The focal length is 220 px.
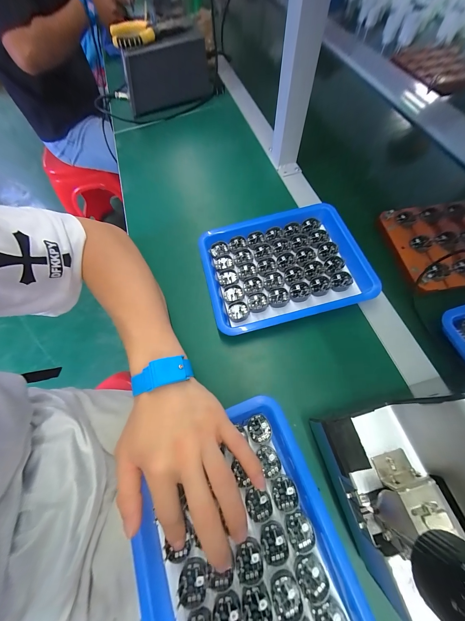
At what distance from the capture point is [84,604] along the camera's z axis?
0.826ft

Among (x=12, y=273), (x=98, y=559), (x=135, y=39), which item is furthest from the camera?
(x=135, y=39)

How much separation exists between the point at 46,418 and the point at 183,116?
2.143 feet

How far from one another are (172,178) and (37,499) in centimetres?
70.0

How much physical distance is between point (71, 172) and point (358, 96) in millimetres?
1176

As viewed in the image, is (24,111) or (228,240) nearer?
(228,240)

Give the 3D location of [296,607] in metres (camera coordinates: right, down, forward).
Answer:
(0.054, 0.248, 0.188)

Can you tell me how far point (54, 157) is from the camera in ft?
2.961

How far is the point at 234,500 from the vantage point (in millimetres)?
172

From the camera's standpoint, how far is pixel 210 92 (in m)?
0.573

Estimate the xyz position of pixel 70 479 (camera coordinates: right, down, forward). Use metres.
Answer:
(-0.201, 0.210, 0.279)

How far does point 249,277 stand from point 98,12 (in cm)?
98.4

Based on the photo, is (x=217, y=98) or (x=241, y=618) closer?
(x=241, y=618)

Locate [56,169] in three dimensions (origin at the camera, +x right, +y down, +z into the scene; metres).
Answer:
(-0.737, -0.587, 0.939)

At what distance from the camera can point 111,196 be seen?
4.955 ft

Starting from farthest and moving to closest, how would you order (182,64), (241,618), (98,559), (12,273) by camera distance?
(182,64) > (98,559) > (12,273) > (241,618)

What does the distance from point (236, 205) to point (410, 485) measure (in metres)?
0.635

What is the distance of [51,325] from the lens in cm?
110.5

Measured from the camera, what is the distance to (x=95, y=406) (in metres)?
0.371

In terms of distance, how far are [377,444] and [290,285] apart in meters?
0.199

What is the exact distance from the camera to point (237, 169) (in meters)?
0.535

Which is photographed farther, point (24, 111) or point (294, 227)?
point (24, 111)

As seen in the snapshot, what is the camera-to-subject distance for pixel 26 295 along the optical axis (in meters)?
0.248
